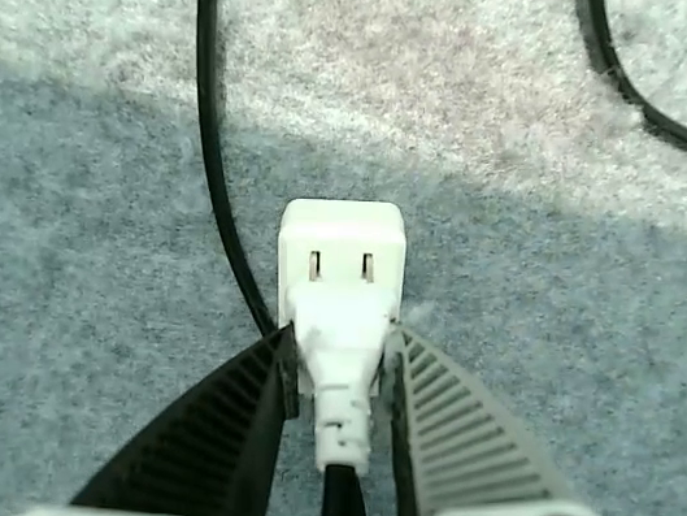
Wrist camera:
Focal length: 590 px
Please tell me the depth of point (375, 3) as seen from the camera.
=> 3.7 in.
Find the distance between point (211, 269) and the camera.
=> 4.9 in.
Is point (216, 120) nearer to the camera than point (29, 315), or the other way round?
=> Point (216, 120).
